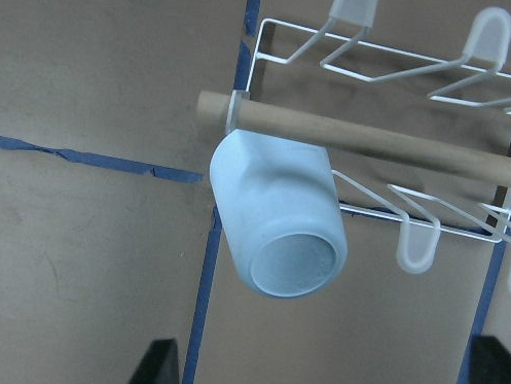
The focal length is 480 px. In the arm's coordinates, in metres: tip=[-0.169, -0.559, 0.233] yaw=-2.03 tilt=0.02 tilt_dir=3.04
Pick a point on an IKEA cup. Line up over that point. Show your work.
IKEA cup: pixel (274, 185)
Where the gripper would land: (308, 273)
Offset right in the picture ≈ -0.017 m
Offset up in the picture ≈ 0.044 m
Picture right, in the arm's axes = (cos(yaw), sin(yaw)) = (cos(-2.03), sin(-2.03)) = (-0.443, -0.896)
Picture up, in the arm's axes = (-sin(yaw), cos(yaw)) = (0.896, -0.443)
Move = offset right * picture right + offset up * picture up = -0.017 * (-0.443, -0.896) + 0.044 * (0.896, -0.443) = (0.047, -0.004) m
Target = tip + move = (-0.169, -0.559) + (0.047, -0.004) = (-0.122, -0.563) m
Length of the move = sqrt(0.047^2 + (-0.004)^2) = 0.047 m
Lined up already (within 0.02 m)? 0.047 >= 0.02, so no
